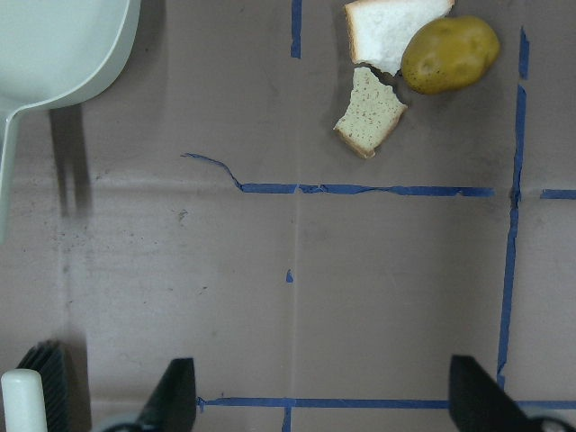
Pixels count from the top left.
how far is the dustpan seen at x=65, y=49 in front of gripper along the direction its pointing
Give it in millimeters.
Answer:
289 millimeters.
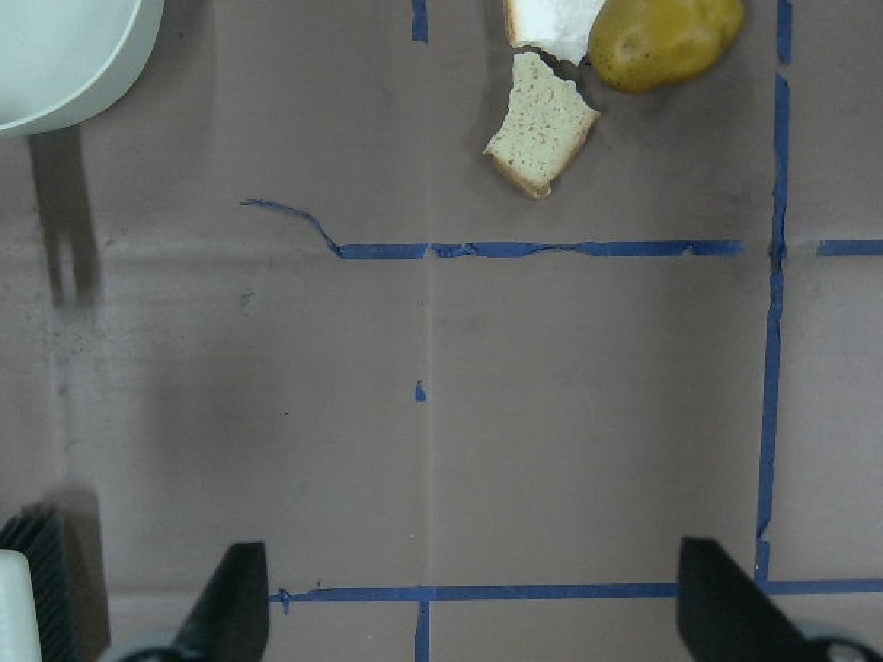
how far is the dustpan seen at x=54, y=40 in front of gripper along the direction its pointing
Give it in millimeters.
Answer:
294 millimeters.
